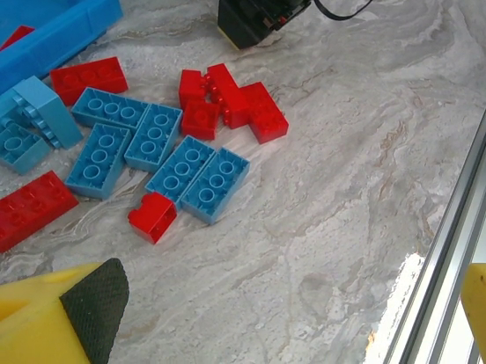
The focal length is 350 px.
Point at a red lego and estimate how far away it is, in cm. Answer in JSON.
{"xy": [41, 200], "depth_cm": 27.3}
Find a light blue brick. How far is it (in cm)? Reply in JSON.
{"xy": [97, 171], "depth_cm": 29.9}
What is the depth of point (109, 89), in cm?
35.0
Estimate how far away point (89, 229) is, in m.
0.288
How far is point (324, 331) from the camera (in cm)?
27.7
